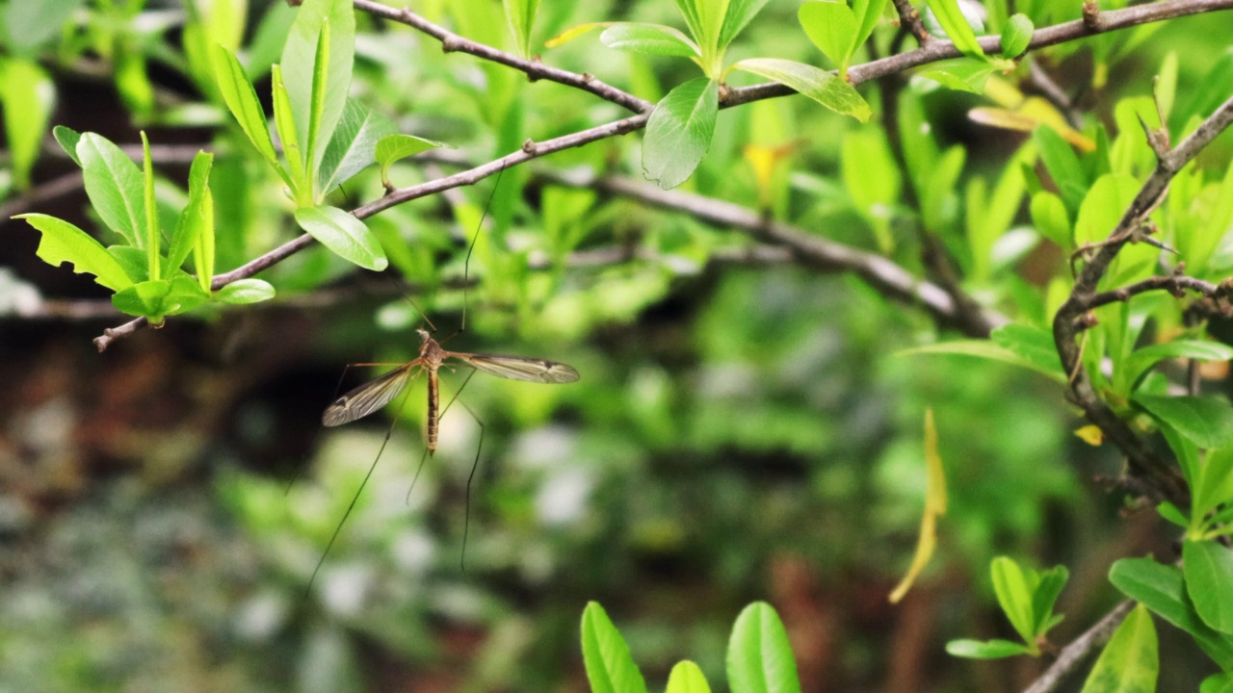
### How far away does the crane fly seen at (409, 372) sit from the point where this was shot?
23.3 centimeters

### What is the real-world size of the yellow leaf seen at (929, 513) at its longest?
3.8 centimeters

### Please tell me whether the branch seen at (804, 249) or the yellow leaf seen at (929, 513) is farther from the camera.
the branch

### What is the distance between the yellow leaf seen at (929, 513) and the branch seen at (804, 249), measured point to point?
10.2 centimeters

